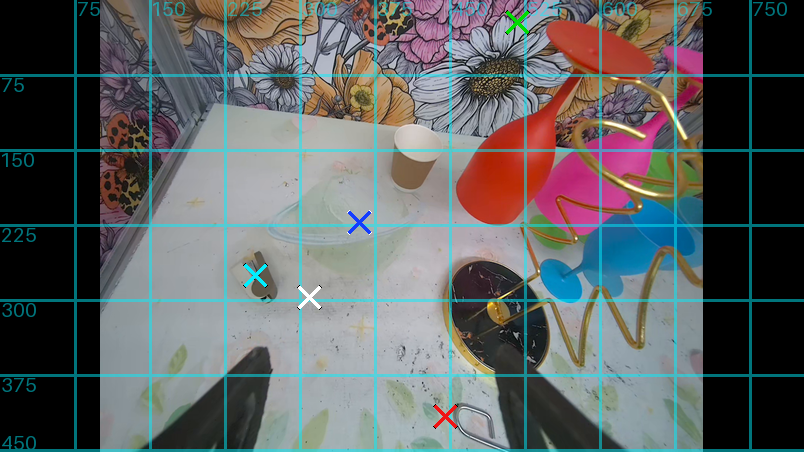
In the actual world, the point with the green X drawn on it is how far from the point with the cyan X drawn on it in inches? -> 23.8 inches
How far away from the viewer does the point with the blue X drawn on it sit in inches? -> 17.0 inches
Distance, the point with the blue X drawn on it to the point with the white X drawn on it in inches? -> 5.5 inches
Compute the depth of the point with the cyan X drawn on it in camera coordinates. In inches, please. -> 12.8 inches
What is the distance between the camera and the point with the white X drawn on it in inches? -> 13.8 inches
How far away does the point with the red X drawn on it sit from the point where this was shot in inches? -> 12.5 inches
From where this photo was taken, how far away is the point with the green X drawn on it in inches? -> 19.0 inches
